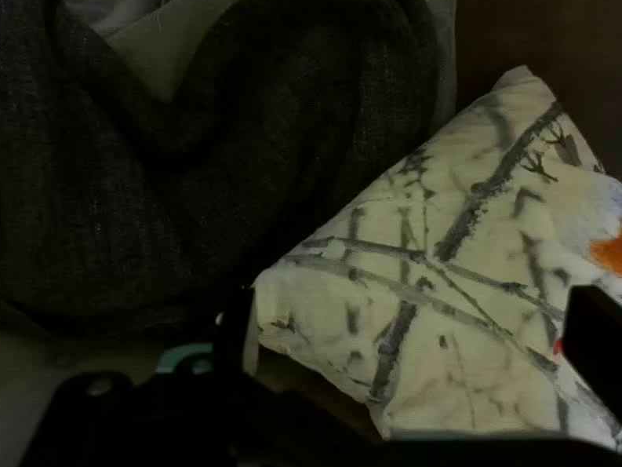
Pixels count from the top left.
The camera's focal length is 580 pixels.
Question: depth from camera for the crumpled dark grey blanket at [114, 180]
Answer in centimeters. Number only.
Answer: 58.6

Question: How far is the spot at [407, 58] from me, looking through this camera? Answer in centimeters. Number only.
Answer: 59.0

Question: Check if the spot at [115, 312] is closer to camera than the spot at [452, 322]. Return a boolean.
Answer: False

